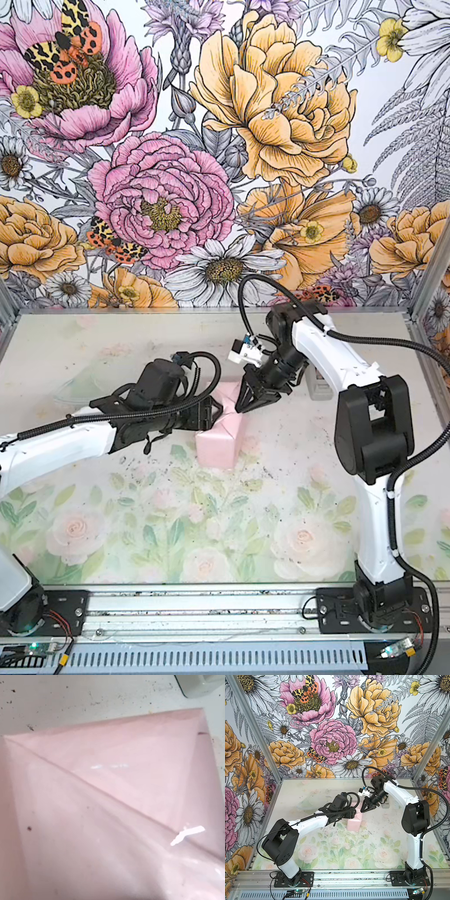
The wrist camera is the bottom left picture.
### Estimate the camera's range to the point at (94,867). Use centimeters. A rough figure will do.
9 cm

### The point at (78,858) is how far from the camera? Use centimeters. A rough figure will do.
9 cm

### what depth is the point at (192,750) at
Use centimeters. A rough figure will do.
11 cm

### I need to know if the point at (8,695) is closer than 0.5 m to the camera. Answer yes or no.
yes

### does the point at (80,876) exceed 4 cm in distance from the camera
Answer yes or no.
yes

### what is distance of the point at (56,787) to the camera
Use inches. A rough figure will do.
3 in

